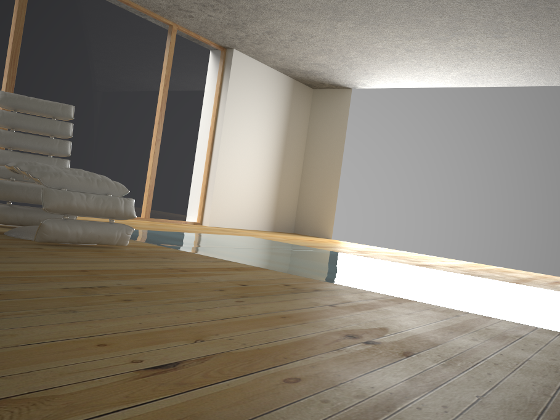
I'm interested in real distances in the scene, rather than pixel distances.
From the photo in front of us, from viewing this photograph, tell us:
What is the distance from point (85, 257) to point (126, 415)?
6.26 ft

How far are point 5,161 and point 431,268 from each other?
3722 mm

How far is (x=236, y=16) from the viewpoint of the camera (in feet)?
20.1

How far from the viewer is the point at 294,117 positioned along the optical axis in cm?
878

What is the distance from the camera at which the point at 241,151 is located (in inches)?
307

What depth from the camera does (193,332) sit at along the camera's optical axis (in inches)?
57.7

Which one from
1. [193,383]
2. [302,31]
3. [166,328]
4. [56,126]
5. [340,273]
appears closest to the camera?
[193,383]

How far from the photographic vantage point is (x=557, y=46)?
5.61 metres

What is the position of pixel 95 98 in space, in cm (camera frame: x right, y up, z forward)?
(-200, 121, 593)

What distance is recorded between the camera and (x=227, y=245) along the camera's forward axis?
4578 mm

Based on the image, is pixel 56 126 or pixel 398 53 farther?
pixel 398 53

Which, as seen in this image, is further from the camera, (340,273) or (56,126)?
(56,126)

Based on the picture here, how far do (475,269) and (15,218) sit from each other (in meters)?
4.58

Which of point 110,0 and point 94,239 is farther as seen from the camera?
point 110,0

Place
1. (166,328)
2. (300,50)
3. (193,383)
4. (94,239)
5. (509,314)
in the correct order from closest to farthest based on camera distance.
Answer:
(193,383) → (166,328) → (509,314) → (94,239) → (300,50)

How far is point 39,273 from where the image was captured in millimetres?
2057

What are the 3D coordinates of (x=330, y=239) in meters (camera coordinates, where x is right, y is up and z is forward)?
(0.79, -0.46, 8.50)

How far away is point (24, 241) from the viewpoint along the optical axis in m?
2.98

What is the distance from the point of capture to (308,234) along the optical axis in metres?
8.98

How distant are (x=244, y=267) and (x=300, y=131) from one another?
6.08m

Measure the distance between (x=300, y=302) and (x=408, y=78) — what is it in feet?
20.2

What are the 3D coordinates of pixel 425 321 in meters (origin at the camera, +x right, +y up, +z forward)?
(0.57, -0.44, 2.14)

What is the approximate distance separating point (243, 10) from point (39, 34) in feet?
6.81
